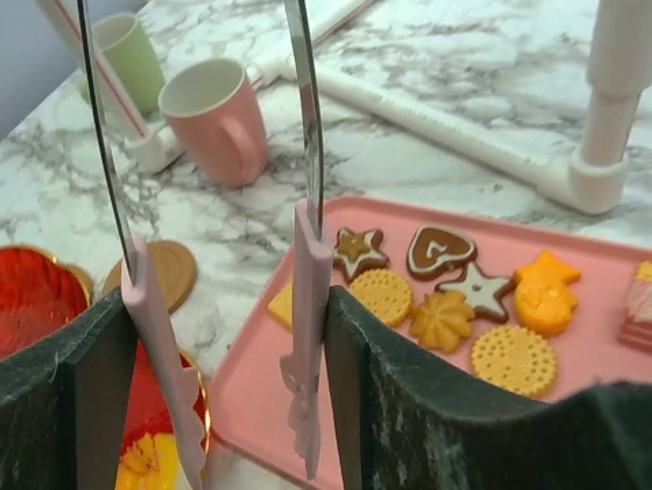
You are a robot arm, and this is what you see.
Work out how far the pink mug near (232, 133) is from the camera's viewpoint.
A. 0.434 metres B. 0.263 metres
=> A. 0.434 metres
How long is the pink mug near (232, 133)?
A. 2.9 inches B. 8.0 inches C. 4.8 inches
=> C. 4.8 inches
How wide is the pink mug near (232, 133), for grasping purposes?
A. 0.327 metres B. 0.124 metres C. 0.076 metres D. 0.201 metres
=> C. 0.076 metres
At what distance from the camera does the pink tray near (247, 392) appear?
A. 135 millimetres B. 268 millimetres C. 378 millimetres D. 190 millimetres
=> C. 378 millimetres
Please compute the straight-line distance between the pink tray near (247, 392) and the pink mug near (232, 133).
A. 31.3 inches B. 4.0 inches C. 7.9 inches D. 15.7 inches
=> C. 7.9 inches
